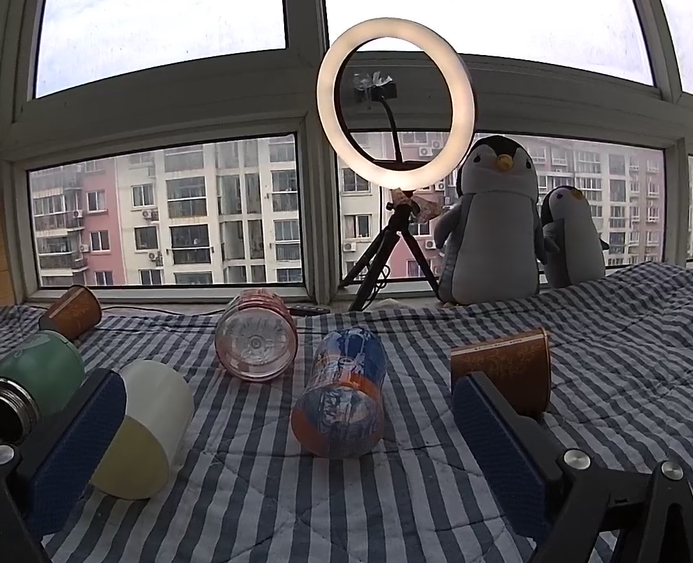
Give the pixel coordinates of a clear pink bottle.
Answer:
[257, 343]

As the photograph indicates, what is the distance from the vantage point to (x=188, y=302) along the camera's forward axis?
2.313ft

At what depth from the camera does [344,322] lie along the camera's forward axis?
56.1 cm

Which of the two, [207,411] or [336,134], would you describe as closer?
[207,411]

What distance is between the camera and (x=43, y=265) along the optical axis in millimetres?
720

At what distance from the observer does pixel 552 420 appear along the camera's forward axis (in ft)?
0.949

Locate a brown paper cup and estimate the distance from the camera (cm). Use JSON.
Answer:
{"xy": [507, 368], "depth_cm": 29.5}

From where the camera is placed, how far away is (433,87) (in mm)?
600

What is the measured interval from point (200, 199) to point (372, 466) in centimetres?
61.7

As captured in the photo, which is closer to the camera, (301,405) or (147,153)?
(301,405)

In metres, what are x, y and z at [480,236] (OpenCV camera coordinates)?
(0.223, -0.071, 0.622)

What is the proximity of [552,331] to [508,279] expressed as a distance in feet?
0.500

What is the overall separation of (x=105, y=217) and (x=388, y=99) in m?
0.610

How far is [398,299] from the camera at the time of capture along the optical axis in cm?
72.4

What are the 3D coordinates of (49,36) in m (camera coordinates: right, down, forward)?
(-0.642, -0.550, 0.562)

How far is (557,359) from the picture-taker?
397 millimetres

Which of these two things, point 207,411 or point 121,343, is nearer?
point 207,411

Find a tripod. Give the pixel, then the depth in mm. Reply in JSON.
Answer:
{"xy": [403, 219], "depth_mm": 605}

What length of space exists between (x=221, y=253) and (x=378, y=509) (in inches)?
24.51

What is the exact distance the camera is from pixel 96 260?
72.9cm
